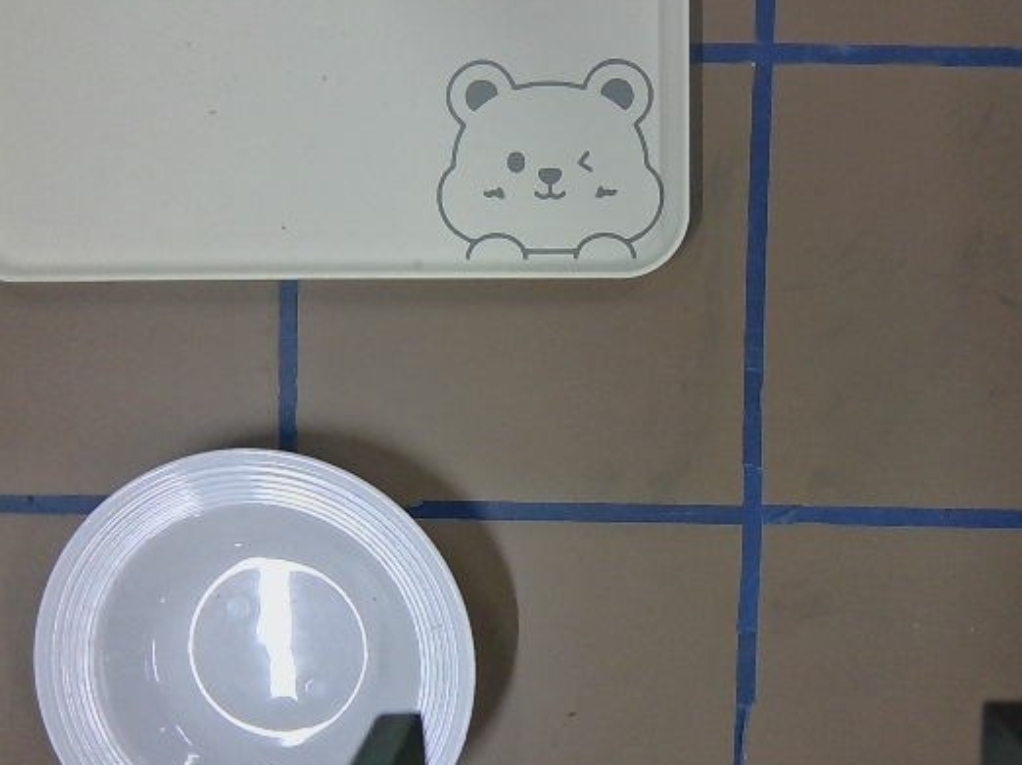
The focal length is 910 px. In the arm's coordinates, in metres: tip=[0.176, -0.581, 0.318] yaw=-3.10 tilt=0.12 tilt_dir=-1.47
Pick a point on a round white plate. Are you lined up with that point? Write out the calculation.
Round white plate: at (245, 605)
Where the gripper would land: (660, 511)
Offset right in the image ≈ -0.218 m
Offset up in the image ≈ -0.045 m
Image right, in the arm's axes = (cos(yaw), sin(yaw)) = (cos(-3.10), sin(-3.10)) = (-0.999, -0.042)
Image up, in the arm's axes = (-sin(yaw), cos(yaw)) = (0.042, -0.999)
Move = offset right * image right + offset up * image up = -0.218 * (-0.999, -0.042) + (-0.045) * (0.042, -0.999) = (0.216, 0.054) m
Target = tip + move = (0.176, -0.581) + (0.216, 0.054) = (0.392, -0.527) m
Length of the move = sqrt(0.216^2 + 0.054^2) = 0.223 m
Lined up (within 0.02 m)? 0.223 >= 0.02, so no
